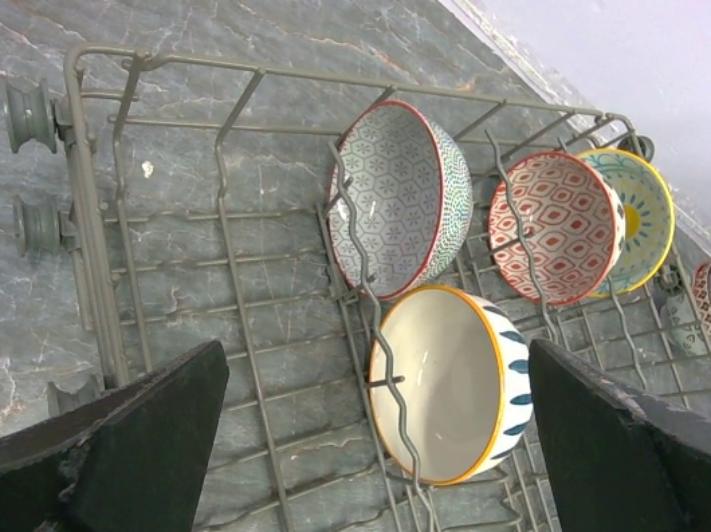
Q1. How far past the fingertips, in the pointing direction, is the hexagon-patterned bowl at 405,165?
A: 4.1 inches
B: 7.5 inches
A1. B

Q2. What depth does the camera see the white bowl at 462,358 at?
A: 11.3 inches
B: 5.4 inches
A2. A

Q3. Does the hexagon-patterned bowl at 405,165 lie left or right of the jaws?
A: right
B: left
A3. A

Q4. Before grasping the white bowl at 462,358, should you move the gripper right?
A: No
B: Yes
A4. B

